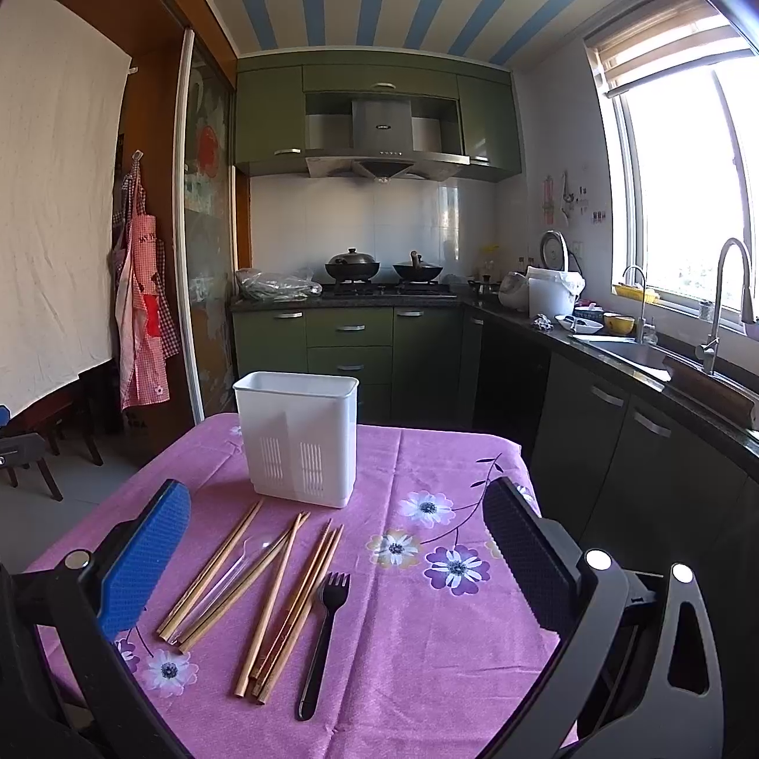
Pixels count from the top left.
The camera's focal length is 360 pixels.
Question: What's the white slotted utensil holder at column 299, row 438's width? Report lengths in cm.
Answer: ~14.3 cm

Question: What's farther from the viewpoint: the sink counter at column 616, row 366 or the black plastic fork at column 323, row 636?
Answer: the sink counter

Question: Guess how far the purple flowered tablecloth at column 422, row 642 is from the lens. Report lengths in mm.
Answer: ~250 mm

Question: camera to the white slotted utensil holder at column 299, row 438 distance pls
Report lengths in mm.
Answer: ~413 mm

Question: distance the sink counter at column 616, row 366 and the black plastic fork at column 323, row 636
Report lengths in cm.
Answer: ~89.4 cm

